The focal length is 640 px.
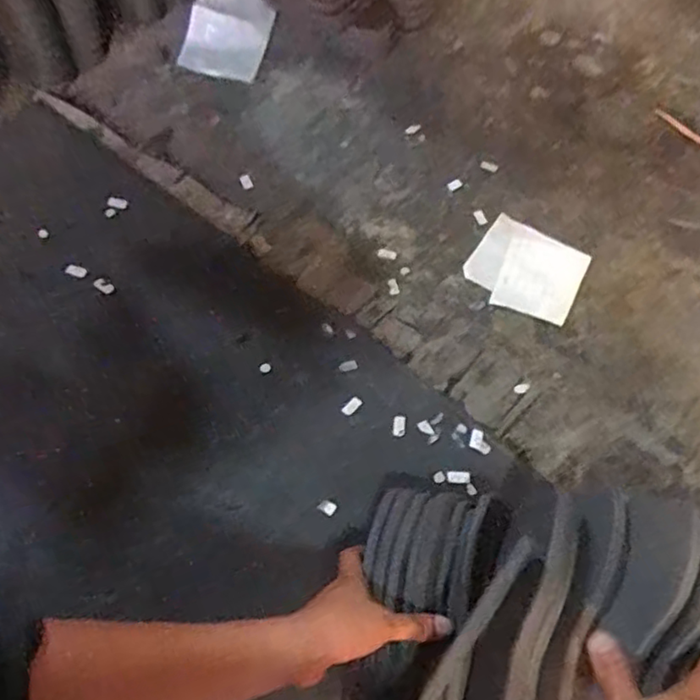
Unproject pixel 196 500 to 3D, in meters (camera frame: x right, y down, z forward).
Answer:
(-0.161, 0.161, 0.664)

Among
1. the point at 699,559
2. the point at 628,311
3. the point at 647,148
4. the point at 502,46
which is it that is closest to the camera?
the point at 699,559

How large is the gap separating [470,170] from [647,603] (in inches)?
25.74

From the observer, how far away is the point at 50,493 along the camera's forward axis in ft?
2.283

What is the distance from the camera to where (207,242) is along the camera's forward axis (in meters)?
0.890

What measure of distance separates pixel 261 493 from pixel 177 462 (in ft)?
0.350

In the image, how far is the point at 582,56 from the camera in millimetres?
1090

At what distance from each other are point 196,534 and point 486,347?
1.311 ft

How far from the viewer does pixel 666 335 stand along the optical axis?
2.609ft

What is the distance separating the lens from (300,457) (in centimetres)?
69.1

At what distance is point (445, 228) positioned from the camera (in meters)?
0.888

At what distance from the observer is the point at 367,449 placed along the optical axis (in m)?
0.699

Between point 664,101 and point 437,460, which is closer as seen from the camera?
point 437,460

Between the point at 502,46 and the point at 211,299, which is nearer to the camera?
the point at 211,299

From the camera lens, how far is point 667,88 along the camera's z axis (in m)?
1.042

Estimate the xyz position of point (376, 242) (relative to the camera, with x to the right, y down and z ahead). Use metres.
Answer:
(0.036, -0.139, 0.874)

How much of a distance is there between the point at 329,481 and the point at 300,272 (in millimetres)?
302

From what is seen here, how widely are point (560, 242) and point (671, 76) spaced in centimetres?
40.5

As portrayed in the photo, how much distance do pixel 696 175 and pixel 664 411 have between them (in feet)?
1.338

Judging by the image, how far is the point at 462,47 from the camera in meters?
1.085

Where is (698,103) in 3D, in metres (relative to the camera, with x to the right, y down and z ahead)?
(0.541, -0.375, 1.024)

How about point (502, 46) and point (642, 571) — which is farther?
point (502, 46)

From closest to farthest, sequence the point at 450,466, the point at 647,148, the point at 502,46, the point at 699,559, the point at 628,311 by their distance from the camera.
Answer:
the point at 699,559, the point at 450,466, the point at 628,311, the point at 647,148, the point at 502,46
